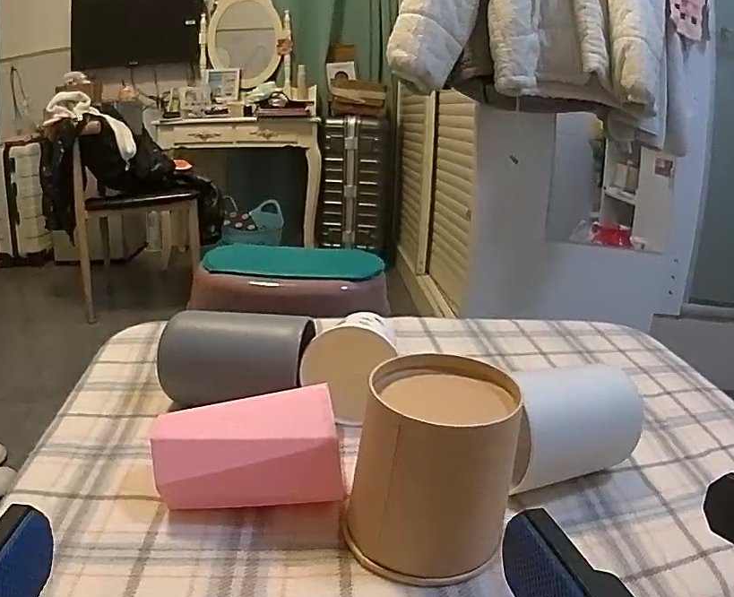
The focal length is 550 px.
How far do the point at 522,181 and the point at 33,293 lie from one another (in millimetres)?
2015

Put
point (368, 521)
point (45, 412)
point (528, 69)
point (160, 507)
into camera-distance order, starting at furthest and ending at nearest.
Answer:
point (45, 412), point (528, 69), point (160, 507), point (368, 521)

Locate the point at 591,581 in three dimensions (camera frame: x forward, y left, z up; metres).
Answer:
(0.079, -0.040, -0.046)

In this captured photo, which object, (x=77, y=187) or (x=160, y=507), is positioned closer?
(x=160, y=507)

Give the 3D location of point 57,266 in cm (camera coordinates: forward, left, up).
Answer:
(246.3, 153.6, 18.9)

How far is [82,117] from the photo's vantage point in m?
1.56

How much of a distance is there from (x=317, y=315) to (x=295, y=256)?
168 millimetres

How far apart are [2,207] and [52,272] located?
476mm

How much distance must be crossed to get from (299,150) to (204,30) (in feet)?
2.65

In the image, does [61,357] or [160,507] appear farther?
[61,357]

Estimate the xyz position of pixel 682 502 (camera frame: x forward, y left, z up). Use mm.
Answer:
(305, -215, -125)

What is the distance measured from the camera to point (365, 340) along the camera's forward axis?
366mm

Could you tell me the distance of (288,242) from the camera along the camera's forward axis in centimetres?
269.3

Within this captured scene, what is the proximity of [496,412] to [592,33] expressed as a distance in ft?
3.62

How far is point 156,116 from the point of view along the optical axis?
2.46 m

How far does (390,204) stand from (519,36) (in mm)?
1578

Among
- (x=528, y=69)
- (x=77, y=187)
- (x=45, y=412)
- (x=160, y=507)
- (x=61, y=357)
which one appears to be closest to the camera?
(x=160, y=507)

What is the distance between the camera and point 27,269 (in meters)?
2.43

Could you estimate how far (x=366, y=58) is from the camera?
265.7 centimetres

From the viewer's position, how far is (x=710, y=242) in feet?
4.86

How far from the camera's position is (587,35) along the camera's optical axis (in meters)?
1.04

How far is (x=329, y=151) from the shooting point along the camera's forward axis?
2399mm

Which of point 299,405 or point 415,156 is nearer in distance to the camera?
point 299,405
